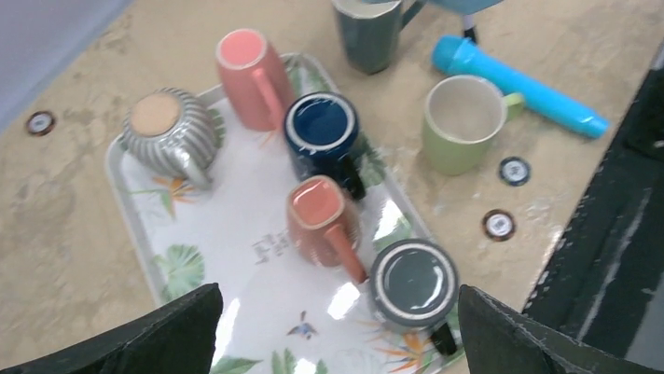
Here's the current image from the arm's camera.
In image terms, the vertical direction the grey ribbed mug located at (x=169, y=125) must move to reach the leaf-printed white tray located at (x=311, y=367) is down.
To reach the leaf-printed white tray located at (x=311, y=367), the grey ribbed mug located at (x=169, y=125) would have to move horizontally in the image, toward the right.
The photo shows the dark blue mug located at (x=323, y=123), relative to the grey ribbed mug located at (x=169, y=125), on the right.
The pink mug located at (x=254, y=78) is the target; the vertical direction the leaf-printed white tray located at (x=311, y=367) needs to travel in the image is up.
